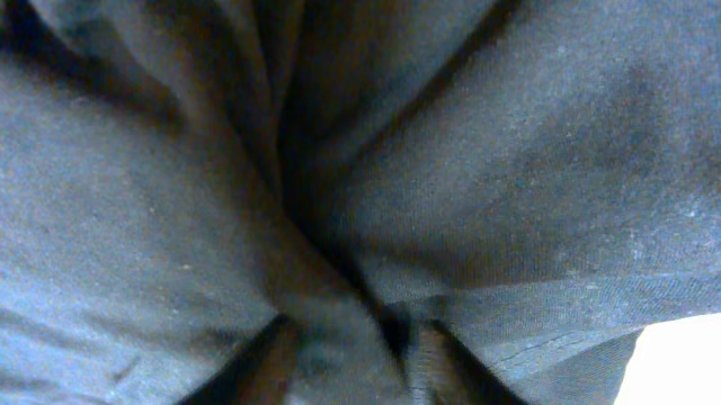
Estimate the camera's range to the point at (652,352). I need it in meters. 0.150 meters
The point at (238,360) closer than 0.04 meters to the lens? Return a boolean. false
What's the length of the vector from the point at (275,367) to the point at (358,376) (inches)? 2.0 inches
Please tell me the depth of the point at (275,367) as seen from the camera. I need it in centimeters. 7.4 centimeters
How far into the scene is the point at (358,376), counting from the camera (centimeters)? 11.7 centimeters
